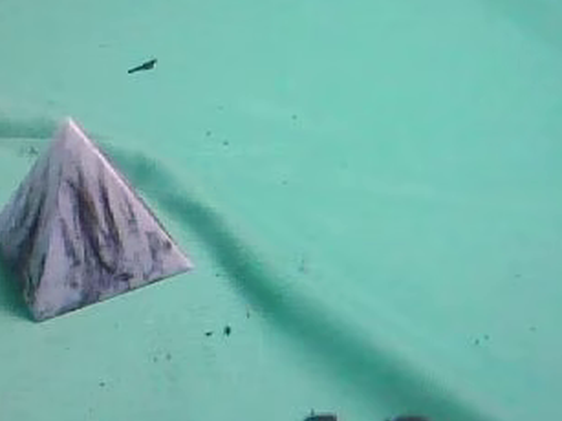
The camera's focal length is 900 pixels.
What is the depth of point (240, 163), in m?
0.390
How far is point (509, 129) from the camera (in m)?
0.420
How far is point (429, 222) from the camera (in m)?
0.363
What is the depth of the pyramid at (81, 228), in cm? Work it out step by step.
True span ≈ 5.4 cm
Opposite edges: (11, 281), (133, 190)
Span in pixels = sqrt((133 - 11)^2 + (281 - 190)^2) = 152 px
Depth = focal length * true span / span in pixels = 900 * 5.4 / 152 = 32.0 cm
